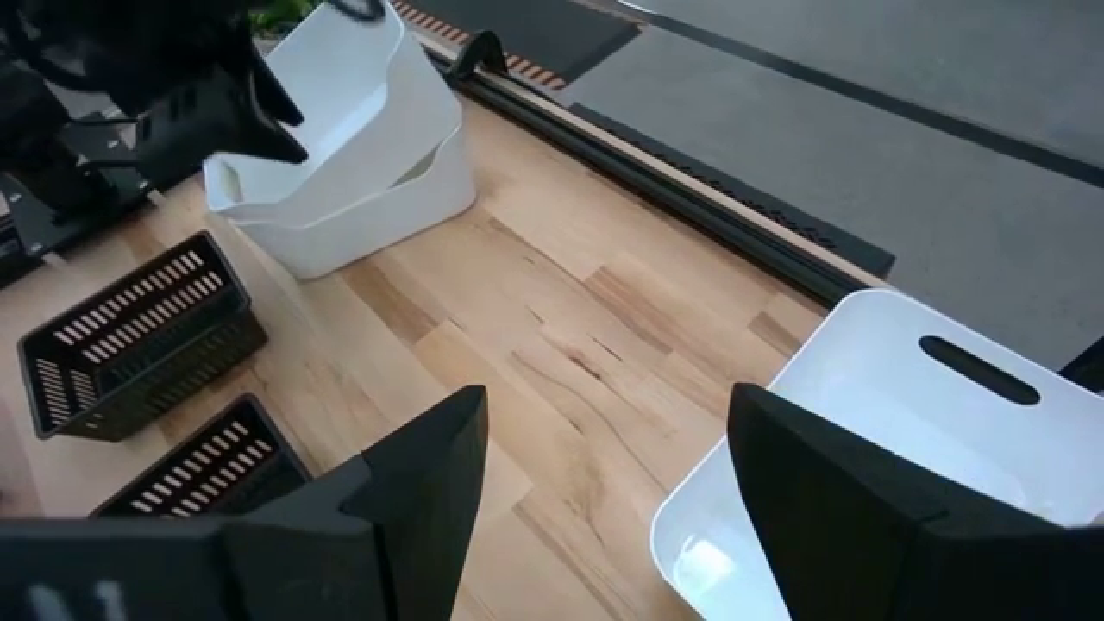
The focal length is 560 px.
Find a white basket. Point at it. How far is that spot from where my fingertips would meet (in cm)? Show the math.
Where the fingertips would meet: at (621, 409), depth ≈ 10.9 cm
White basket: at (354, 71), depth ≈ 51.3 cm
Forward = object depth − fingertip depth = 51.3 − 10.9 = 40.4 cm
Right of the fingertips ≈ -20.6 cm
Down from the fingertips ≈ -24.1 cm
Total distance = √(forward² + right² + down²) = √(40.4² + (-20.6)² + (-24.1)²) = 51.4 cm
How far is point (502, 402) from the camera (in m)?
0.39
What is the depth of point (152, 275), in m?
0.45
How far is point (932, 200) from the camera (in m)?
1.44
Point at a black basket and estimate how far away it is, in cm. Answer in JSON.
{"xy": [116, 361], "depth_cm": 45.5}
